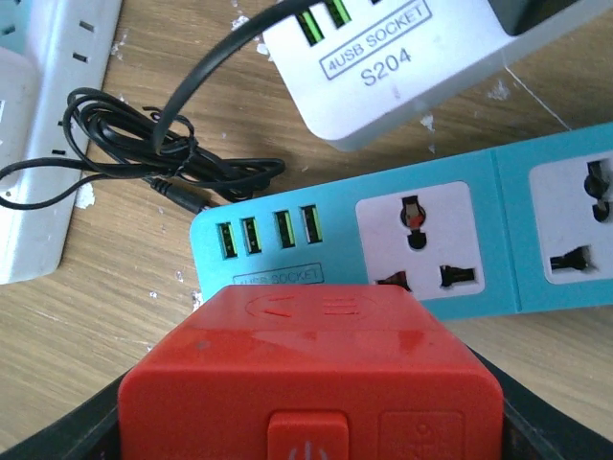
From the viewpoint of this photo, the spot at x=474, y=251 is 11.0 centimetres away.
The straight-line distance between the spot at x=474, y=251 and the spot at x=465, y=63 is 5.4 centimetres.
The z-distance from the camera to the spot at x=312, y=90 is 11.7 centimetres.
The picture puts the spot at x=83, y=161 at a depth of 11.4 centimetres.
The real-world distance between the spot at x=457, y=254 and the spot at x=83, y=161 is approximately 11.7 centimetres.
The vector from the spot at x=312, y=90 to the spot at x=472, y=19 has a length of 4.9 centimetres.
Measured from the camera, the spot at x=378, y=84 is 11.2 centimetres away.
